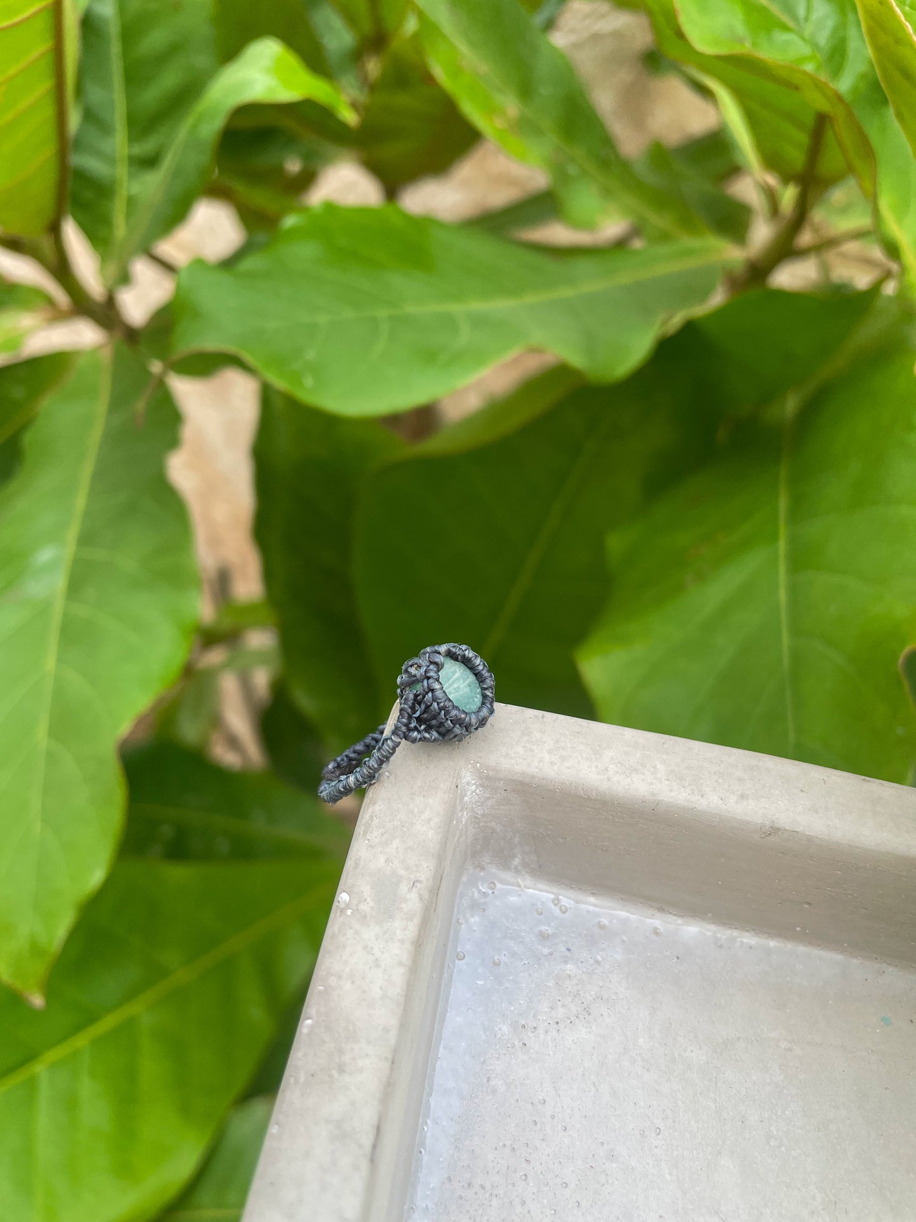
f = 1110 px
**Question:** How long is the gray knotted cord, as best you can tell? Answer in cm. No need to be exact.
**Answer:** 3 centimeters end to end.

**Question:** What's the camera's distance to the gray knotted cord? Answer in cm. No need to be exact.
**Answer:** It's about 14 centimeters away.

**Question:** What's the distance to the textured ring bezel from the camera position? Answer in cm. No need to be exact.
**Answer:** Roughly 14 centimeters.

